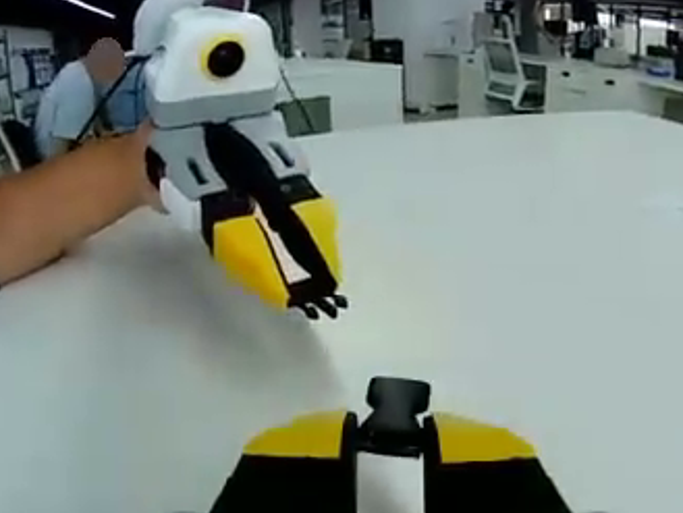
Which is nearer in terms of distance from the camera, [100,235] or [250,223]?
[250,223]

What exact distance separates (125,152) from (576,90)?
2898 mm

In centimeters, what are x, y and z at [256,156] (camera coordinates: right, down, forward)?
(-4.9, -5.6, 24.4)

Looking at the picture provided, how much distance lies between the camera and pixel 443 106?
4.261 metres

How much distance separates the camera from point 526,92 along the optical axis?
296.6 cm

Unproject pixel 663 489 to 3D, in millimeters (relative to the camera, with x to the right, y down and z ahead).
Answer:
(121, 95, 120)

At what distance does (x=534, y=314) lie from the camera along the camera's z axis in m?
0.236

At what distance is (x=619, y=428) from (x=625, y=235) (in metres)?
0.210

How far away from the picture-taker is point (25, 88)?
13.847ft

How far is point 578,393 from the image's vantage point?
17.8 cm

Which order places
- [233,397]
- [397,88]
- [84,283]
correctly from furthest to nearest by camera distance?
[397,88] > [84,283] > [233,397]

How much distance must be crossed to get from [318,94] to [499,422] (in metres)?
2.050

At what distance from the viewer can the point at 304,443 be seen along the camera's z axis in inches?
3.80

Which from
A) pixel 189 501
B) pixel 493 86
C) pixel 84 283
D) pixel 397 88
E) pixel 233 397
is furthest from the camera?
pixel 493 86

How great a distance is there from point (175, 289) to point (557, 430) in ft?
0.839

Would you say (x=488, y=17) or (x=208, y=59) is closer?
(x=208, y=59)

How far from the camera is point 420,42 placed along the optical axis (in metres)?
4.081

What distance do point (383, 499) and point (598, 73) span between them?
2.885 metres

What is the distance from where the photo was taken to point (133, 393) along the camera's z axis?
0.208 m

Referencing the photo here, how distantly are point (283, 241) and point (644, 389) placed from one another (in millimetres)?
197

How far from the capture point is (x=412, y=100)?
439.3 centimetres

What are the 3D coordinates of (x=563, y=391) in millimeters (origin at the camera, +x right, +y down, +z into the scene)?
(102, 65, 181)

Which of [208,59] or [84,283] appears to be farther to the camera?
[84,283]
